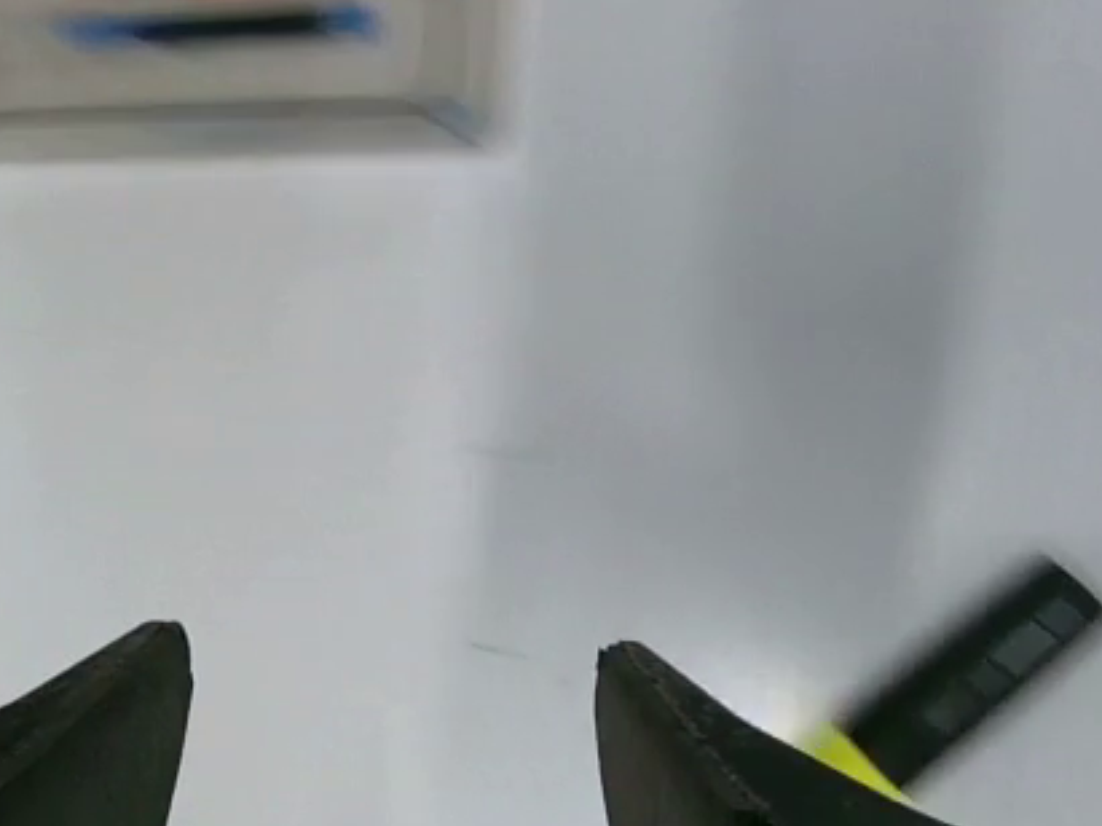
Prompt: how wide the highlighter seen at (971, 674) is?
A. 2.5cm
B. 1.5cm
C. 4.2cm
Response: A. 2.5cm

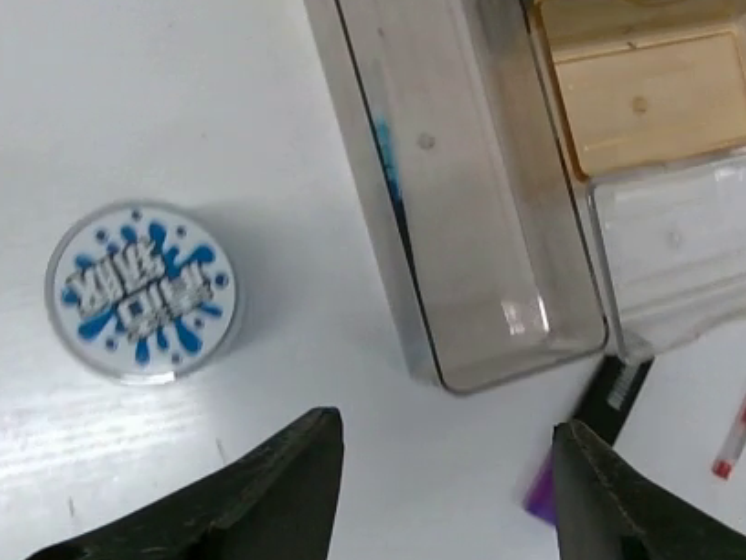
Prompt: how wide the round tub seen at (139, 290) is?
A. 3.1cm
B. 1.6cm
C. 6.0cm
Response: C. 6.0cm

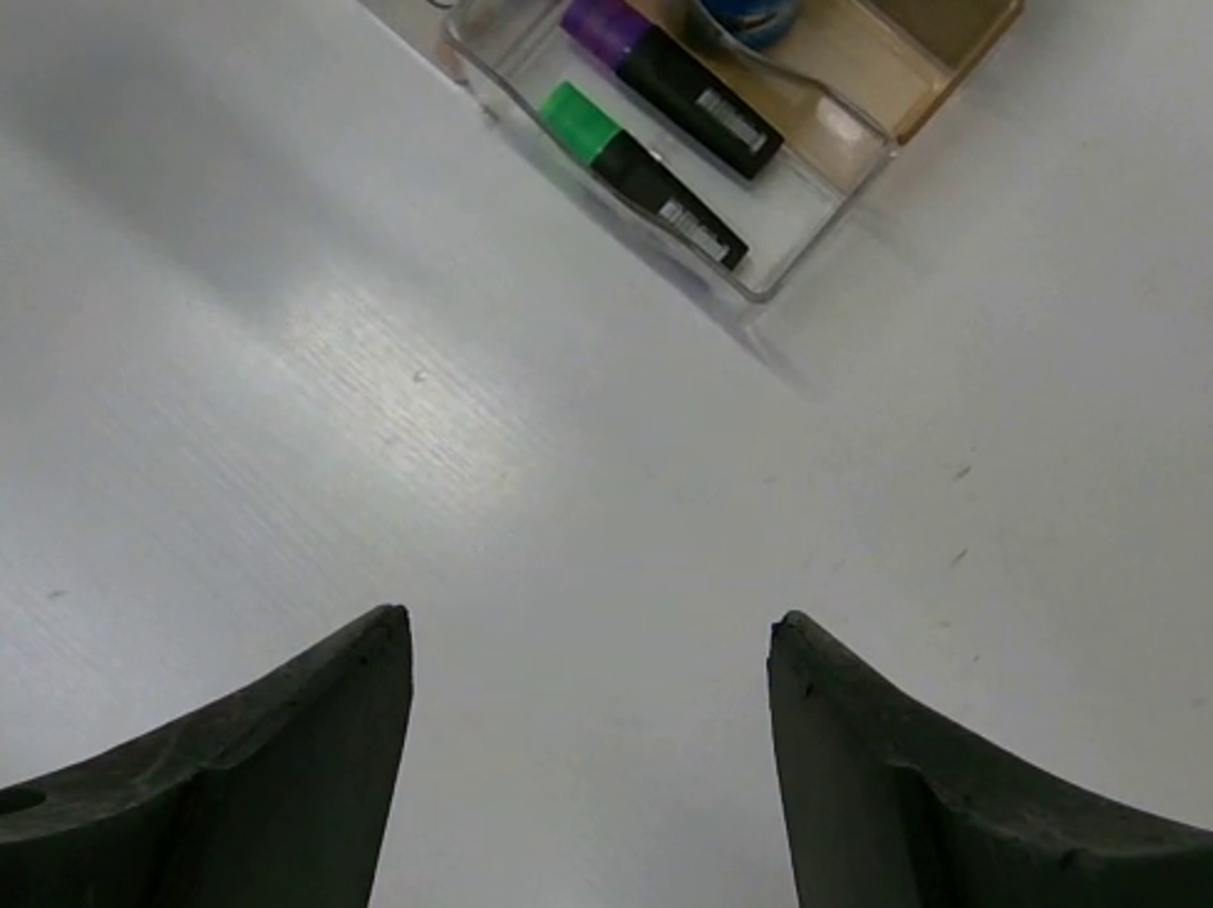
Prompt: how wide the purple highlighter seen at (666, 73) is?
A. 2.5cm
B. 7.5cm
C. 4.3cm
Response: A. 2.5cm

